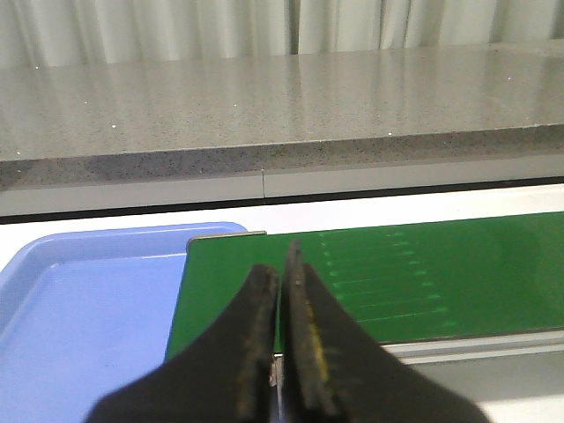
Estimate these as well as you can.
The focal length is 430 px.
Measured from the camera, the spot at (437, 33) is 113.4 cm away.
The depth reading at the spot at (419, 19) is 107.6 cm.
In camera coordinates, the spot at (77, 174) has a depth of 58.5 cm.
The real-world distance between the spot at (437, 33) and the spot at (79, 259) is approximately 102.0 cm.
